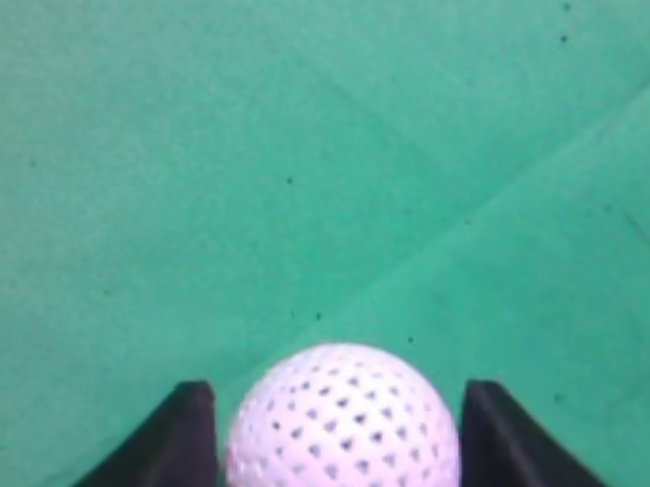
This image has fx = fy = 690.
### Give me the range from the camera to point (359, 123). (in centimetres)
14.0

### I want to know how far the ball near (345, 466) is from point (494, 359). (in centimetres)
5.3

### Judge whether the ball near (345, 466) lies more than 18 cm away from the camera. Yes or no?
No

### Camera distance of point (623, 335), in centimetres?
13.9

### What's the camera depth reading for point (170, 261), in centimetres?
14.0

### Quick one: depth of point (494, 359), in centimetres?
14.0

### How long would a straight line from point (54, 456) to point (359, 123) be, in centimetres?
9.1

